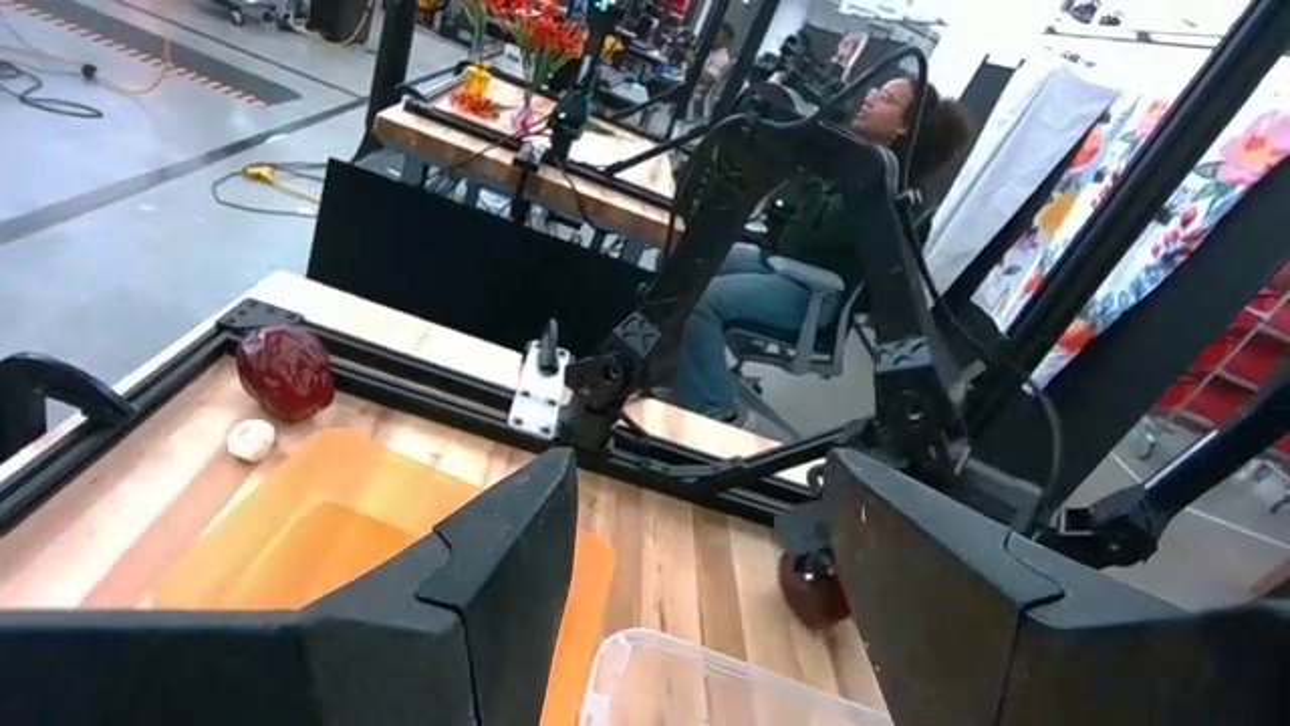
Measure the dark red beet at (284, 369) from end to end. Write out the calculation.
Actual span ≈ 8.6 cm
Edge pixels: (270, 328), (301, 419)
Span in the image = √((301 − 270)² + (419 − 328)²) = 96 px
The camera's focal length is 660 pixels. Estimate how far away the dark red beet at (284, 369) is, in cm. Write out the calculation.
Distance = focal length × actual span ÷ span in the image = 660 × 8.6 ÷ 96 = 59.1 cm
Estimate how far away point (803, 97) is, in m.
0.494
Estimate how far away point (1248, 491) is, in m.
3.619
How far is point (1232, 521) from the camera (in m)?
3.472
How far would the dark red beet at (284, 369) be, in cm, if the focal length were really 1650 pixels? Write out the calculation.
Distance = focal length × actual span ÷ span in the image = 1650 × 8.6 ÷ 96 = 147.8 cm
